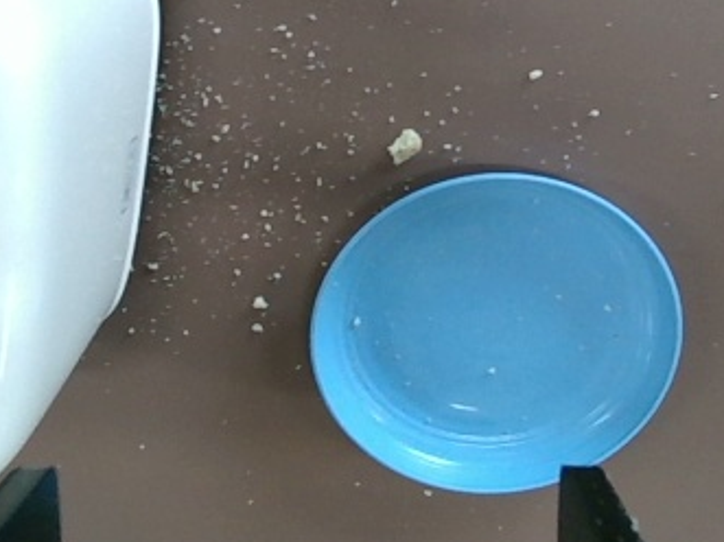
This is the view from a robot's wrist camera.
Question: Suppose the blue plate seen at (497, 328) gets nudged to the left in the picture; would it end up more centred?
Answer: yes

Question: For the longest reach from an image edge to the blue plate seen at (497, 328), should the arm enter from the right or left edge?
Answer: left

